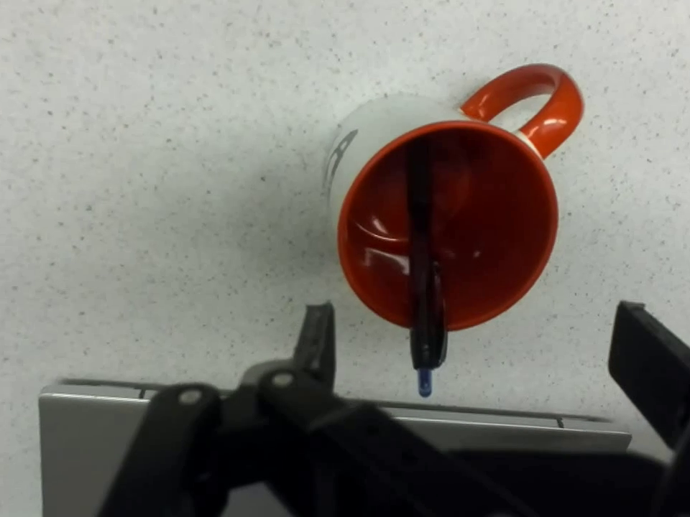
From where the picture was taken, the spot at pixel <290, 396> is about 11 cm away.
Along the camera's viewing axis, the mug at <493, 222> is 24 cm out.
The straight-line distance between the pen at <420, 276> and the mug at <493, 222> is 5 cm.
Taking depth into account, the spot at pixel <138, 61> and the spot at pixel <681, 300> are 34 cm apart.
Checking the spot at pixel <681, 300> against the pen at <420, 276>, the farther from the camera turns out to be the spot at pixel <681, 300>.
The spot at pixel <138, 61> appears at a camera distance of 25 cm.
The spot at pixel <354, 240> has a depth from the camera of 23 cm.
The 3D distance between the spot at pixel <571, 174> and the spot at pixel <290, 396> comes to 24 cm.
